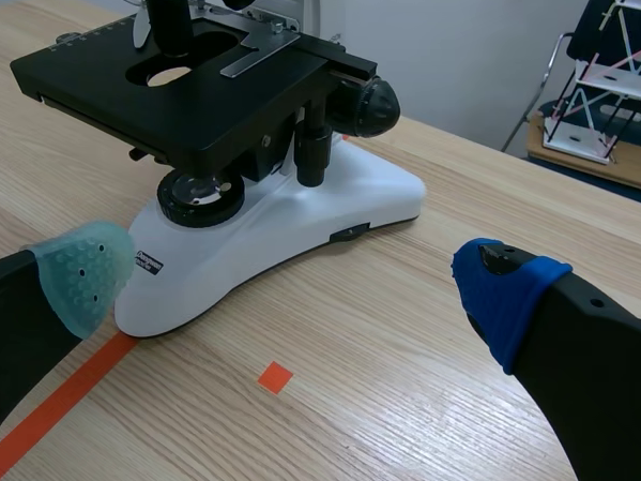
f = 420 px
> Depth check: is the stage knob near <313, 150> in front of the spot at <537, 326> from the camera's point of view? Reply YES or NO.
NO
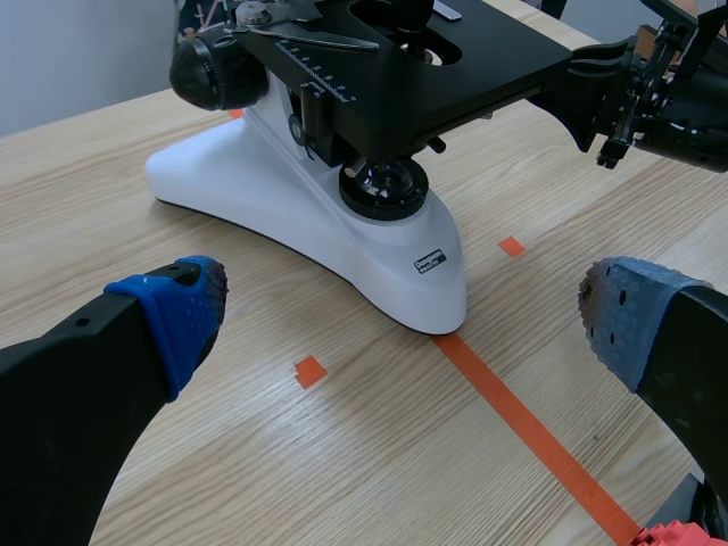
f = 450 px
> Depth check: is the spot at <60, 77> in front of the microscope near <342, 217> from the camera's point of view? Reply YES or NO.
NO
